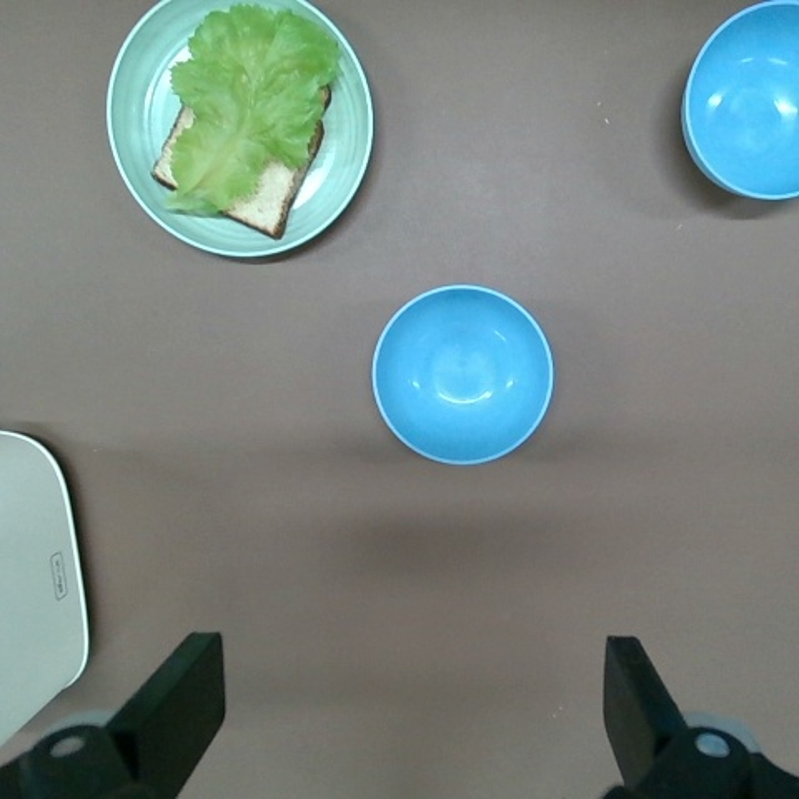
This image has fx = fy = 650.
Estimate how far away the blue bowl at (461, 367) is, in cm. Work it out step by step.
Real size ≈ 13.8 cm
Edges: (373, 374), (553, 374)
Size in the image = 553 − 373 = 180 px
Distance = focal length × real size / size in the image = 650 × 13.8 / 180 = 49.8 cm
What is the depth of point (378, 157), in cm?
51.9
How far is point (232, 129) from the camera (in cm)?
48.0
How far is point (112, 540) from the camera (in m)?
0.56
